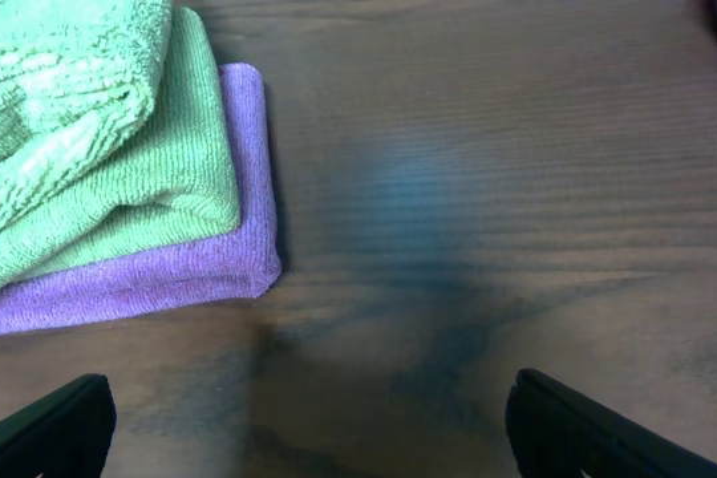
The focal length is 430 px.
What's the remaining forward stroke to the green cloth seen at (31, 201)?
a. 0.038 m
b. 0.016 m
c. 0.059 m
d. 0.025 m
c. 0.059 m
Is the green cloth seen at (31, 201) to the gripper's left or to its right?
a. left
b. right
a. left
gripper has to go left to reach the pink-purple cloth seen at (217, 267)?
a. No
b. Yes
b. Yes
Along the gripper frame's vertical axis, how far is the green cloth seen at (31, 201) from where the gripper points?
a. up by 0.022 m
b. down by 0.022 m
a. up by 0.022 m
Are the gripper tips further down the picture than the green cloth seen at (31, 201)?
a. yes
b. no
a. yes
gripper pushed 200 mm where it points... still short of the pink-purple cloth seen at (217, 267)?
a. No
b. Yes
a. No
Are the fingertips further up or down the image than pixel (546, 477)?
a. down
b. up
b. up
